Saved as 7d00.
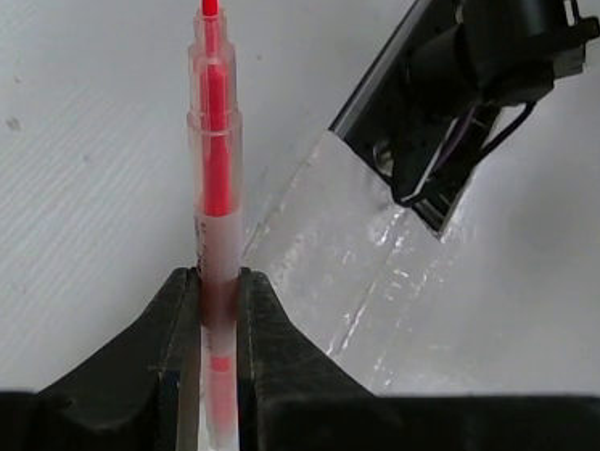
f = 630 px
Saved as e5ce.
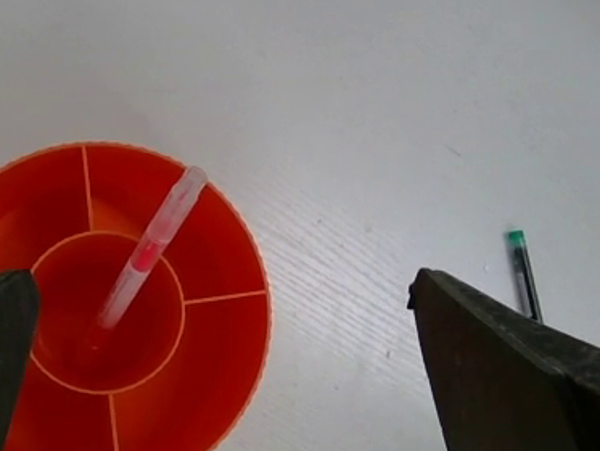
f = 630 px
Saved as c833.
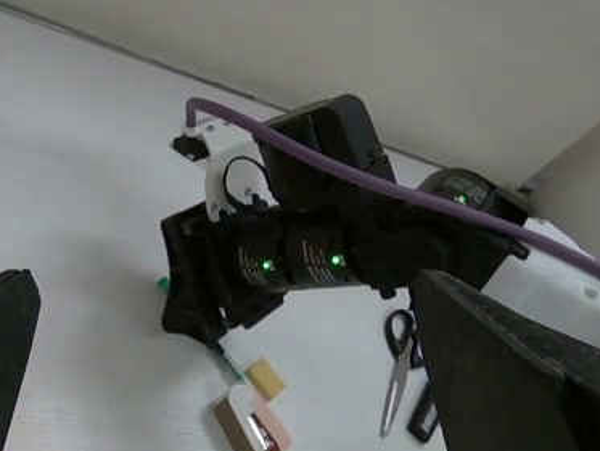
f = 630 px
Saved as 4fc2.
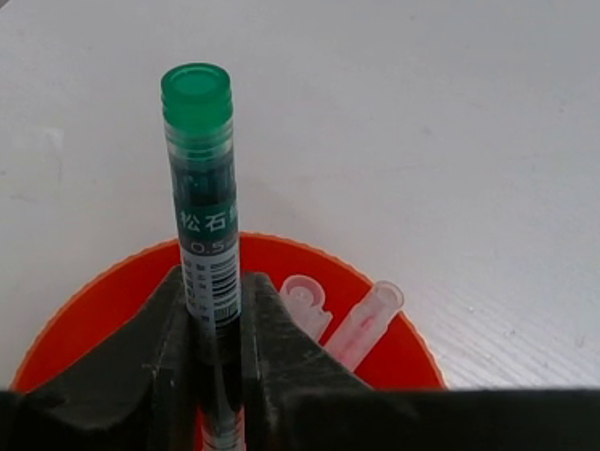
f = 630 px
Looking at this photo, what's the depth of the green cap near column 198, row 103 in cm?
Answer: 8.0 centimetres
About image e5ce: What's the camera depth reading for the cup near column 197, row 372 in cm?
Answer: 31.2 centimetres
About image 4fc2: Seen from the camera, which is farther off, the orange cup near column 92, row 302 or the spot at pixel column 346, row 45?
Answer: The spot at pixel column 346, row 45
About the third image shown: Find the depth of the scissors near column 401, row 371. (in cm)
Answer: 65.3 centimetres
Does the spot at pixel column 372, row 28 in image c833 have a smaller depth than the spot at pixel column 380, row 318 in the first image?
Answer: No
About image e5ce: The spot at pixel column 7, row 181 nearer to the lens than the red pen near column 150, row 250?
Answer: No
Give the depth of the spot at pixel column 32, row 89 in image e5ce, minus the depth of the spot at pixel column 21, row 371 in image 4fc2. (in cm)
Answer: 15.7 centimetres
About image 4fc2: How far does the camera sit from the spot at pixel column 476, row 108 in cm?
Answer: 36.0 centimetres
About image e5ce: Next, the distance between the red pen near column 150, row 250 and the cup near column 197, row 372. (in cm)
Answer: 11.0 centimetres
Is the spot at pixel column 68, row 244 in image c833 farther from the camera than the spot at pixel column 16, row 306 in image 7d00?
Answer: Yes
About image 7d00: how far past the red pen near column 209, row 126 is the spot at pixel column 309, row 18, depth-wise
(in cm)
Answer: 37.4 centimetres
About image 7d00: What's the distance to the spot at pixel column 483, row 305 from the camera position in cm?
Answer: 52.7 centimetres
